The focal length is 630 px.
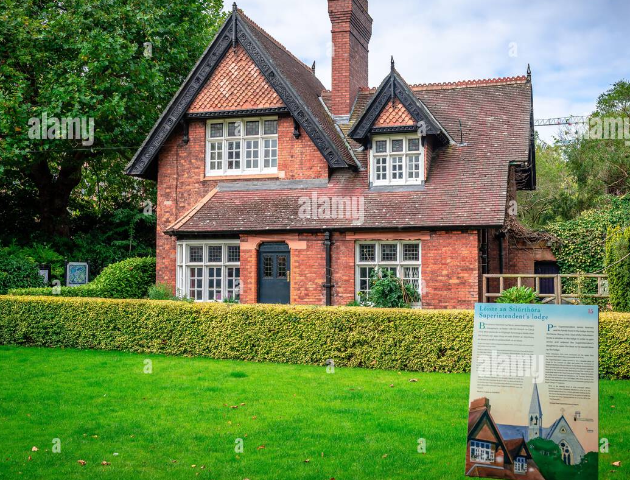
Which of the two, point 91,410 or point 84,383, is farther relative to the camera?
point 84,383

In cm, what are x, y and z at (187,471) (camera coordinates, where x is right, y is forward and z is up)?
(-135, 681, -247)

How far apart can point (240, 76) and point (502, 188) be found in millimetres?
9090

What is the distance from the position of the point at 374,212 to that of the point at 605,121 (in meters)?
19.5

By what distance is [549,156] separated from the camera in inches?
2153

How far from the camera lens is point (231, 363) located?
13734mm

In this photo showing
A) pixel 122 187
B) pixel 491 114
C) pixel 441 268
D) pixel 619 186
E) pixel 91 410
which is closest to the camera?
pixel 91 410

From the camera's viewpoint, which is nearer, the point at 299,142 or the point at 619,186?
the point at 299,142

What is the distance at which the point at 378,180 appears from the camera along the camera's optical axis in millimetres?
19870

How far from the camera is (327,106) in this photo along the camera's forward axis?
75.1ft

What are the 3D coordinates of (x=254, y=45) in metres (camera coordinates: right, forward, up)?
(-1.92, 20.29, 6.21)

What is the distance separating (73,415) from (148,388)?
191cm

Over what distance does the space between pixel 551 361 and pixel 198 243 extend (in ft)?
51.4

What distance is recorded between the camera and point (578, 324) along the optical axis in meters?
5.98

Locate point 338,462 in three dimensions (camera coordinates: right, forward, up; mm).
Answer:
(263, 7010, -2448)

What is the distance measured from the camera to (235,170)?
2113 centimetres

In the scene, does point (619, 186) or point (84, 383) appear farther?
point (619, 186)

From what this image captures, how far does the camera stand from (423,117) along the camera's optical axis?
18892 mm

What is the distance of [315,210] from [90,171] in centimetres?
1463

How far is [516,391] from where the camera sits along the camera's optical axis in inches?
238

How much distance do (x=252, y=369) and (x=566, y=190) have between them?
28238 mm

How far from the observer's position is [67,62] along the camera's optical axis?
22499 mm

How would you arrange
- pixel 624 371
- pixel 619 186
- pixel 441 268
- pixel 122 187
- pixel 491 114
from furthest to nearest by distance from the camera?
pixel 619 186, pixel 122 187, pixel 491 114, pixel 441 268, pixel 624 371
